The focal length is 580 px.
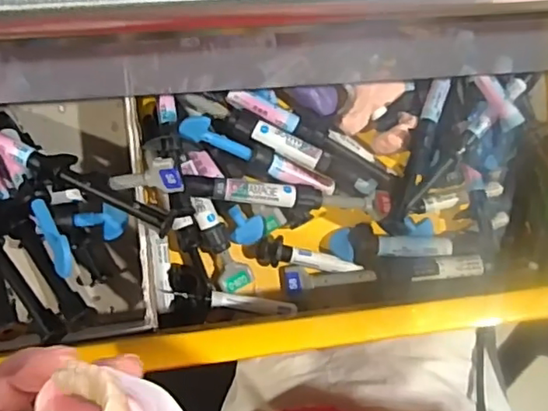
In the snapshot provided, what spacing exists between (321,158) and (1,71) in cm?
17.7

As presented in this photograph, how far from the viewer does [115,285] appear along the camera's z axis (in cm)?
32.5

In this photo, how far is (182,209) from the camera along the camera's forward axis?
0.300 metres

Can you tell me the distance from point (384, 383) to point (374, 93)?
0.194m

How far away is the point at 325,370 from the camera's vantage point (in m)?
0.422

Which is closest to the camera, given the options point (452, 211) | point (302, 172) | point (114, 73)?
point (114, 73)

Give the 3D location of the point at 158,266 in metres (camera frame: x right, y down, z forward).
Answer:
(-0.066, 0.035, 0.326)

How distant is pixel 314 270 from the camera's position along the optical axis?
35.4 cm

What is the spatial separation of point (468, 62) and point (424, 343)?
191 millimetres

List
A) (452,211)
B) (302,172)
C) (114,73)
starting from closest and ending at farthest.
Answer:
(114,73) → (302,172) → (452,211)

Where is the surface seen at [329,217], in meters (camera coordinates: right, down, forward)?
(0.033, 0.007, 0.363)

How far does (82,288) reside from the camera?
31.7cm

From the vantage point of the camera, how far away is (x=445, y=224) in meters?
0.382

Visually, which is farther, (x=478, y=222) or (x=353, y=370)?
(x=353, y=370)

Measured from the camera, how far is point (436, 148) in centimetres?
36.8

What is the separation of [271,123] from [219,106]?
1.32 inches

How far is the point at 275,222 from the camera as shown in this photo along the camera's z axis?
0.342 metres

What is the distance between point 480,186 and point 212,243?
0.544ft

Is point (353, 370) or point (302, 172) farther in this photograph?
point (353, 370)

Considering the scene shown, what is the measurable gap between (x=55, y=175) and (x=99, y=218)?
33 mm

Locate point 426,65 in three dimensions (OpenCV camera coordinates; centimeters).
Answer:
(9.0, -8.4, 36.5)

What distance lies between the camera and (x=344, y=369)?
1.372ft
